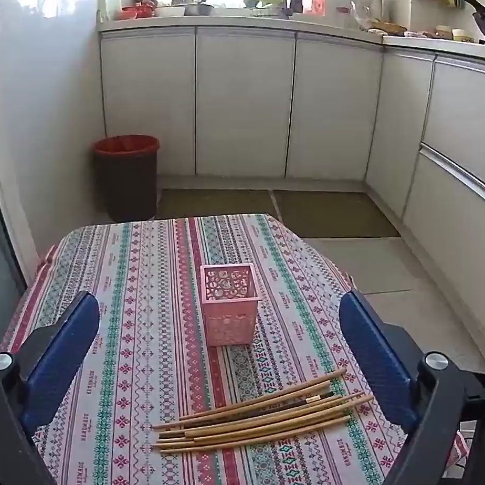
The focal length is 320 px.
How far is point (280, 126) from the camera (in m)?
1.346
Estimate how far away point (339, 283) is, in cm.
57.7
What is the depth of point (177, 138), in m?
1.370
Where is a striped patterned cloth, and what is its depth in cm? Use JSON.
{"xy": [149, 369], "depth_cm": 40.9}
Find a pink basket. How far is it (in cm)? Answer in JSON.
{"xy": [228, 286], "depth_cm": 47.5}
